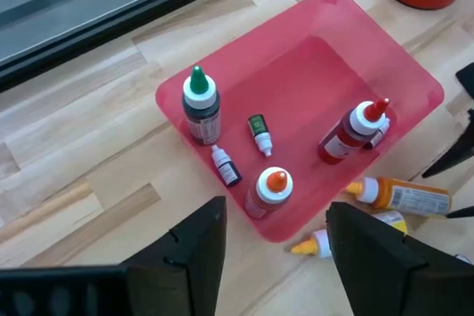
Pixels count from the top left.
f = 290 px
Input: Point to a green-capped bottle, then give the depth in mm.
Output: (201, 104), 238 mm
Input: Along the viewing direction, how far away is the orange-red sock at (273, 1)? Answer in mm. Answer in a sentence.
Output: I can't answer that: there isn't an orange-red sock in the photo.
Input: is there a red-capped bottle here
Answer yes or no.
Output: Yes
Input: Locate an orange-capped bottle and estimate the distance from the camera (mm).
Output: (269, 190), 220 mm
